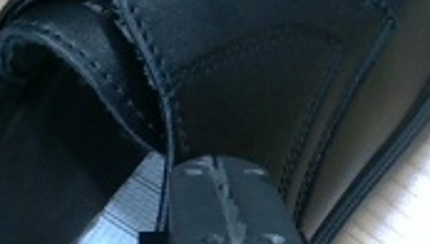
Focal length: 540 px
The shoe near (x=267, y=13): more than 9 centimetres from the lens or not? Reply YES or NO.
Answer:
YES
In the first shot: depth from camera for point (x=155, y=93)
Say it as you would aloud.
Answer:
ten centimetres
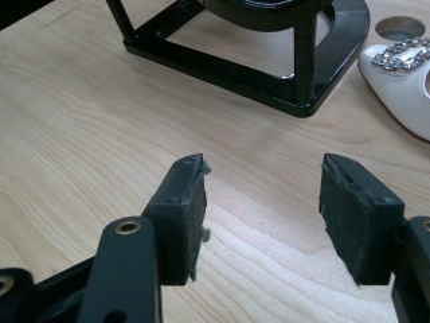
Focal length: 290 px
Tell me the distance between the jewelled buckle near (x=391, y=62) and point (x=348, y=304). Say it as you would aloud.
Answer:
eighteen centimetres
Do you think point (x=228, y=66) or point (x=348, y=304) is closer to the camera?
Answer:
point (x=348, y=304)
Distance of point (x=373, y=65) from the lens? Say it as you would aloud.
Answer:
twenty-three centimetres
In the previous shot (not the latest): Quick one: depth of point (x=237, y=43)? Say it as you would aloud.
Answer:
eleven centimetres
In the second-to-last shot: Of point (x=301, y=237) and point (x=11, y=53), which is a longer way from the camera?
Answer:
point (x=11, y=53)
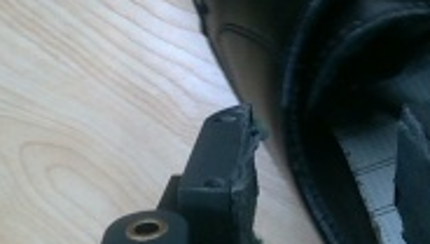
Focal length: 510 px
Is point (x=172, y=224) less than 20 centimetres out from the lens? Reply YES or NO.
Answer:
YES
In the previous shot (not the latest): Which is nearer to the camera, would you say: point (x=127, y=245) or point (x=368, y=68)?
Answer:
point (x=127, y=245)
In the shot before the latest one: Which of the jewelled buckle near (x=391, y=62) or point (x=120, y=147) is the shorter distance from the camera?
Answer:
the jewelled buckle near (x=391, y=62)
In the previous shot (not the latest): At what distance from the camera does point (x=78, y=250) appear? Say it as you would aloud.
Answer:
twenty-three centimetres
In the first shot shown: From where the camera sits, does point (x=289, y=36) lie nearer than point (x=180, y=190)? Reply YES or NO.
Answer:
NO
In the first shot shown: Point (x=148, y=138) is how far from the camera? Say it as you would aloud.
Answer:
eleven centimetres
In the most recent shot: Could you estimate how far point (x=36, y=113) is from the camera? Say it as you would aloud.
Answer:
twenty-seven centimetres
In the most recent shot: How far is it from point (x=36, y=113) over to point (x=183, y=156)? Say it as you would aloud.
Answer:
nine centimetres
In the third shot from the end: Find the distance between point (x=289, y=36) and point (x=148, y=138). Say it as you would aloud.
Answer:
four centimetres
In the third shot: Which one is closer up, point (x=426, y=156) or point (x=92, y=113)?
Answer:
point (x=426, y=156)
